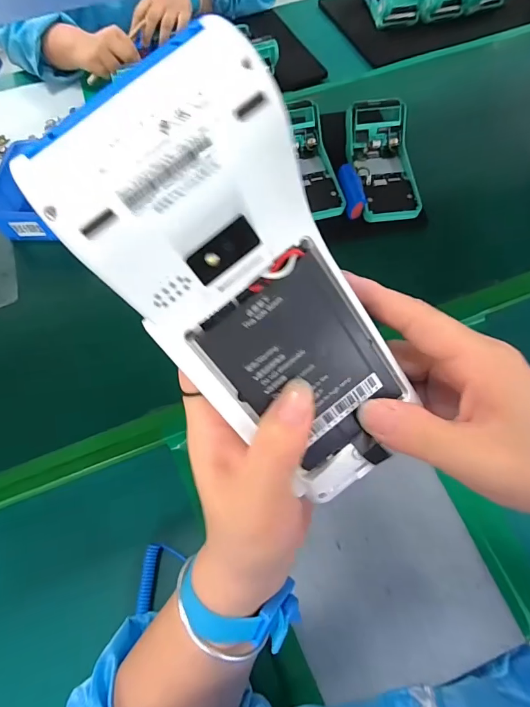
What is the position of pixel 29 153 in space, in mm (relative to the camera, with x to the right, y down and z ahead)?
(-64, -54, 108)

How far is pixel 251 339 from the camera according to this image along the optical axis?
196mm

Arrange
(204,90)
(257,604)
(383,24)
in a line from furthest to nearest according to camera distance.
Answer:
(383,24) → (257,604) → (204,90)

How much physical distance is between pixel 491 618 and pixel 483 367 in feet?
0.986

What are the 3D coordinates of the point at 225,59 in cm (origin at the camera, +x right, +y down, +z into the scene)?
(-1.1, -8.0, 10.8)

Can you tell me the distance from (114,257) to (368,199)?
0.475m

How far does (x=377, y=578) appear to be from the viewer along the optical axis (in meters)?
0.366

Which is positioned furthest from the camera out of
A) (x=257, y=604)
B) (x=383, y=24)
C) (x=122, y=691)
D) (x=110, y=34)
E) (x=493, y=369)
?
(x=383, y=24)

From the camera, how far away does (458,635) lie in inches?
13.36

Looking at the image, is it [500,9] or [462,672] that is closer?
[462,672]

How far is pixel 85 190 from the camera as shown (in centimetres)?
10.6

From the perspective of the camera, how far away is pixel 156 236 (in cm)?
12.2

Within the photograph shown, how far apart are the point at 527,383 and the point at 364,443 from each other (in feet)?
0.252

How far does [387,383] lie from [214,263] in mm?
98

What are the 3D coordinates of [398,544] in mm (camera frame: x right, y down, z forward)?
(125, 179, 373)

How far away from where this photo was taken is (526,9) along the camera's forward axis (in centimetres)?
74.6

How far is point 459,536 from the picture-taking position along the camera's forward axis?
375mm

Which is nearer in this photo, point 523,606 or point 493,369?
point 493,369

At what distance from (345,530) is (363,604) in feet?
0.206

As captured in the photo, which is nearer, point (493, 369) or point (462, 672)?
point (493, 369)

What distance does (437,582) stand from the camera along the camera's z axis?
1.172ft

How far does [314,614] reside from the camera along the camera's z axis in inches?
14.03

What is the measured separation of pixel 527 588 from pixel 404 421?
31.4 cm
